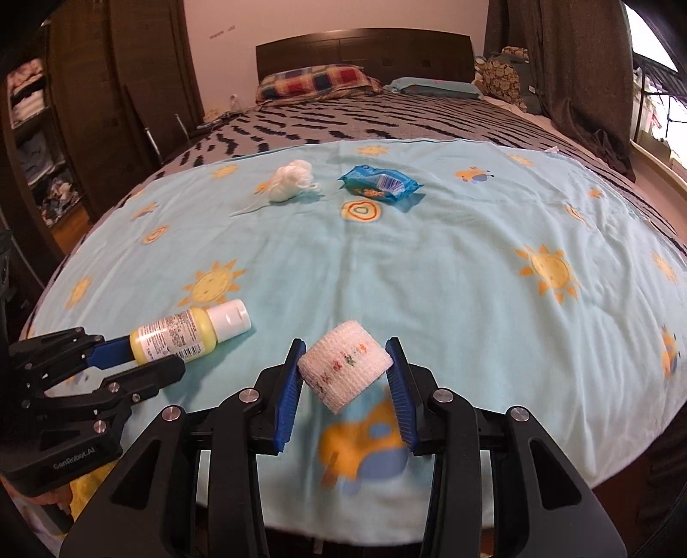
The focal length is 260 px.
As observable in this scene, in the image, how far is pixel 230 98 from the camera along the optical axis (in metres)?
1.49

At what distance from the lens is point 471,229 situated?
0.704ft

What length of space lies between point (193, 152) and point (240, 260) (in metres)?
0.77

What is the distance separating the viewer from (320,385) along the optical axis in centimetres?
9.3

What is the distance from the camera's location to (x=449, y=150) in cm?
39.3

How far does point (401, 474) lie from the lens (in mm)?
104

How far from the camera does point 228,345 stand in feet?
0.54

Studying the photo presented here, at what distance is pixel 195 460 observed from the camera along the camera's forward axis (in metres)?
0.06

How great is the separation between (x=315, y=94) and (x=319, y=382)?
4.929ft

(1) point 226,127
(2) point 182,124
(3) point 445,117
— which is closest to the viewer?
(3) point 445,117

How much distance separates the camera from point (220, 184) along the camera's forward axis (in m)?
0.41

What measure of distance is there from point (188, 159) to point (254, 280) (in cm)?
69.7

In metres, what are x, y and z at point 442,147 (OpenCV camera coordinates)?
(0.180, -0.245, 0.410)

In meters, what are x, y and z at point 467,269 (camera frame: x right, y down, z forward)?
(0.093, -0.009, 0.181)

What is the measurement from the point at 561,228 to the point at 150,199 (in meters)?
0.69

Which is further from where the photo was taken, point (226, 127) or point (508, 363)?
point (226, 127)

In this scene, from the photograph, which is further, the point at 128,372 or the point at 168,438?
the point at 128,372

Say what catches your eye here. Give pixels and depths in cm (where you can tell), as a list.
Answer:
- white bandage roll (343,368): 9.2 cm
- wardrobe (86,107)
